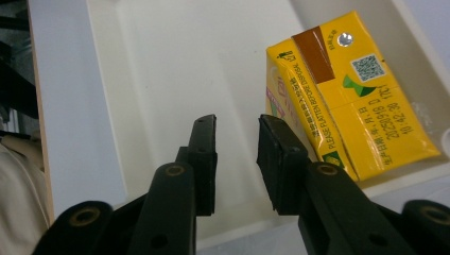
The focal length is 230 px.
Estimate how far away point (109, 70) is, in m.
0.214
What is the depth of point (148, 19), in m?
0.243
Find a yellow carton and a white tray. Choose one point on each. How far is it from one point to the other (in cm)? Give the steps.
Yellow carton: at (336, 98), depth ~ 8.6 cm
White tray: at (182, 48), depth ~ 22.7 cm
Offset in the image plane ~ 10.8 cm
Depth offset = 22.7 - 8.6 = 14.1 cm
Distance = sqrt(offset in the image plane**2 + depth offset**2) = sqrt(10.8**2 + 14.1**2) = 17.8 cm
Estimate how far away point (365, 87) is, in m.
0.085
